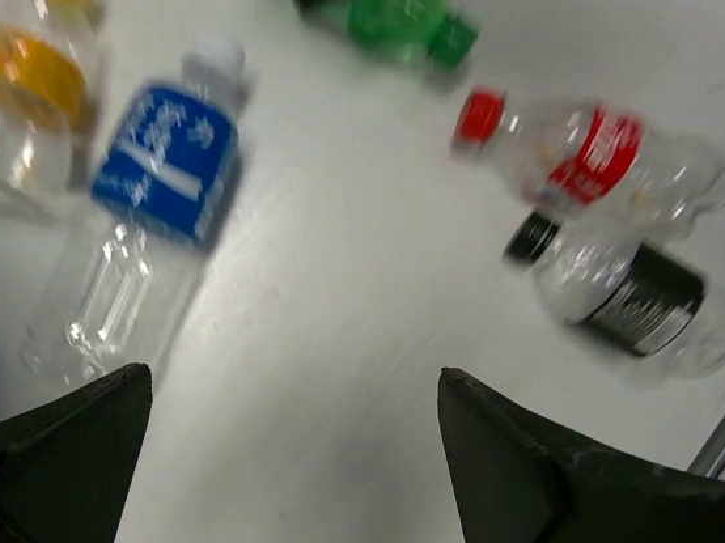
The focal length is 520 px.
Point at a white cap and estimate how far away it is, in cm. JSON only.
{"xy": [220, 52], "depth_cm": 29.0}
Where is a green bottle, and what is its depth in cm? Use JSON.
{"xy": [406, 32], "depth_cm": 29.4}
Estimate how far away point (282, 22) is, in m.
0.334
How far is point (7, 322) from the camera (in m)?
0.311
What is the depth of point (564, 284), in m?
0.313
